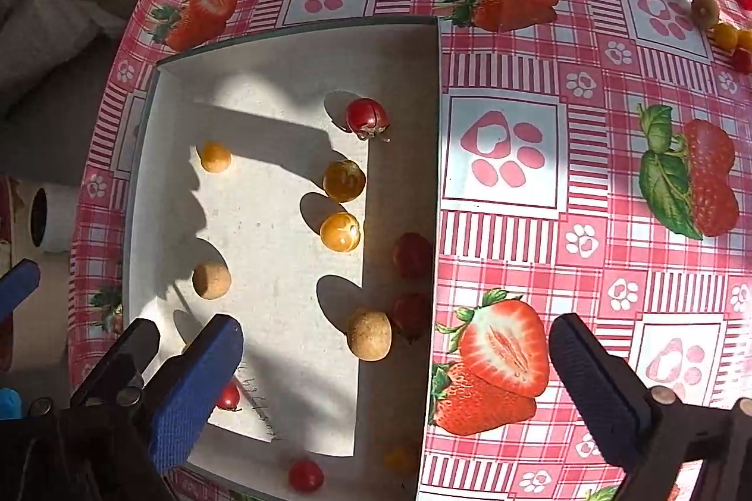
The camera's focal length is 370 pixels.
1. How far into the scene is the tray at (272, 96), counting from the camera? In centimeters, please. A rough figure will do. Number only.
23
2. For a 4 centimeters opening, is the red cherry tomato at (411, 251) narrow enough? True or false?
True
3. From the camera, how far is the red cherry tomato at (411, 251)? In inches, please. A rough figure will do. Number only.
7
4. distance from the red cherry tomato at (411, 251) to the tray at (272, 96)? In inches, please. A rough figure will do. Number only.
6
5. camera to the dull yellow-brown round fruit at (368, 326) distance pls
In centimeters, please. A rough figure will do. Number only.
17
